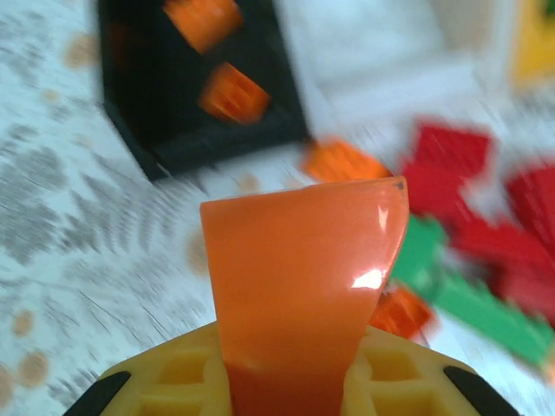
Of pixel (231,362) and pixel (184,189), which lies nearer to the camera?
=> Pixel (231,362) is closer to the camera.
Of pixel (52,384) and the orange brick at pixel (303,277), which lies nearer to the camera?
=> The orange brick at pixel (303,277) is closer to the camera.
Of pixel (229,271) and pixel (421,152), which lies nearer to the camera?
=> Pixel (229,271) is closer to the camera.
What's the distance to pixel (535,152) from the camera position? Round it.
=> It's about 22 centimetres away.
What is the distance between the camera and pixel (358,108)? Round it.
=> It's about 21 centimetres away.
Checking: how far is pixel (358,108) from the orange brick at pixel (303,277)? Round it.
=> Around 17 centimetres, point to point.
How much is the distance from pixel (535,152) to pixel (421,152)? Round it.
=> Best guess: 8 centimetres.
